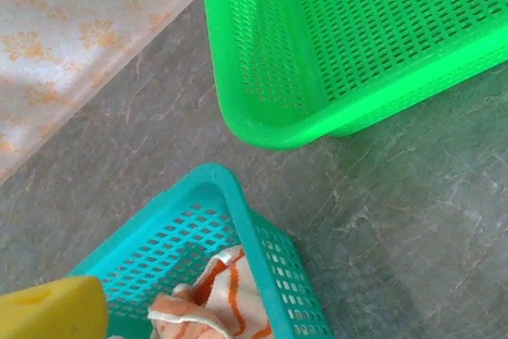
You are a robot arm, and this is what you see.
Should a rope on the teal basket at (162, 249) be pulled leftwards to centre it in the frame?
no
If this photo were rotated a quarter turn clockwise, which part would the teal basket at (162, 249) end up in, bottom or top?
top
